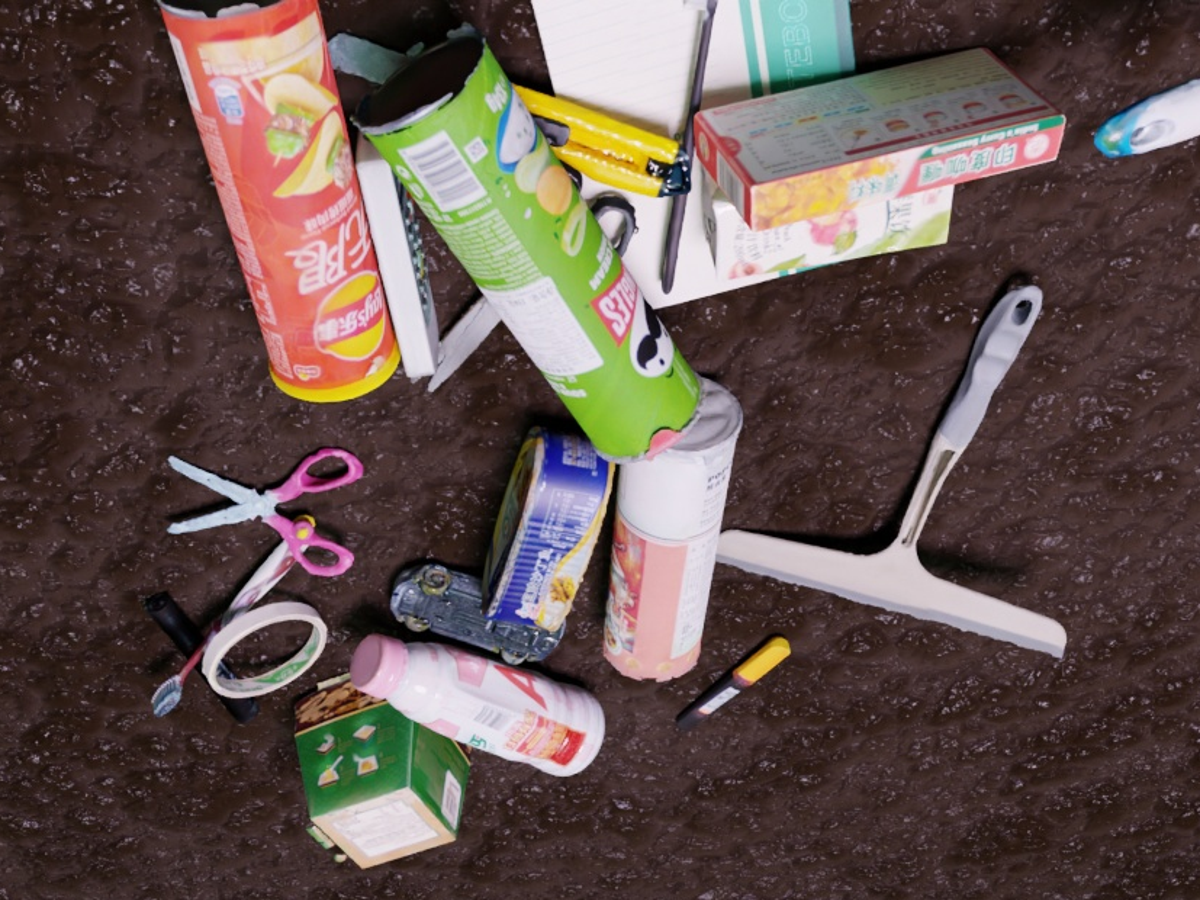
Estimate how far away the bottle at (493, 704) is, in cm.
93.8
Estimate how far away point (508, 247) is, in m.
0.627
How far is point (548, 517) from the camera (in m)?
0.809
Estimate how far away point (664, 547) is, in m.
0.814
